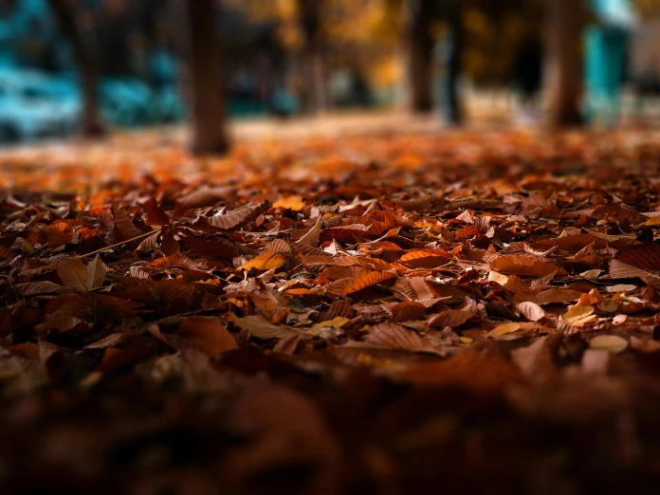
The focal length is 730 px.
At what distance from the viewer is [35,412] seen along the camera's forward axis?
1.38 meters

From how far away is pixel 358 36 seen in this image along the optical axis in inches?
928

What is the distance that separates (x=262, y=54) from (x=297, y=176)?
3505 centimetres

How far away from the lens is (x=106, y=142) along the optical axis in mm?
14064

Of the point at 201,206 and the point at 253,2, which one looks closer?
the point at 201,206

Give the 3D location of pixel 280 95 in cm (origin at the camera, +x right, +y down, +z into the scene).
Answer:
(-254, -777, 3727)

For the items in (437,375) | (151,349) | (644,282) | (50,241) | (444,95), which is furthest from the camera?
(444,95)

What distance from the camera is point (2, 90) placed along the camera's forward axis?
59.8 ft

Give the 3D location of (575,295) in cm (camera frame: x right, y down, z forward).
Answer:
(79, 15, 234)

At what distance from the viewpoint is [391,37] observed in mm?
20147

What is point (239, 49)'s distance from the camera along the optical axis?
123 feet

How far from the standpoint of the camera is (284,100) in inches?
1532

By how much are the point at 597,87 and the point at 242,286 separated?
1270 cm

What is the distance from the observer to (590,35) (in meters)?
14.7

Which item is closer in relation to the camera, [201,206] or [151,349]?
[151,349]

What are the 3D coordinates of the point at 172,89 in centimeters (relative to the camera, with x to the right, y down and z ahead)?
(-867, -867, 4021)

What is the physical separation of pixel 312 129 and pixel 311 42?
888cm

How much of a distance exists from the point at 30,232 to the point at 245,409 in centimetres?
222

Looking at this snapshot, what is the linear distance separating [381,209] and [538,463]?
2301 mm

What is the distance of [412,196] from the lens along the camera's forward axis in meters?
4.00

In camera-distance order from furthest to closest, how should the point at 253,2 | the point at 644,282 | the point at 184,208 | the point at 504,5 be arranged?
the point at 253,2 → the point at 504,5 → the point at 184,208 → the point at 644,282

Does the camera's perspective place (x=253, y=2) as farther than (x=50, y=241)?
Yes

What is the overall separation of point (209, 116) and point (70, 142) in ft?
22.0
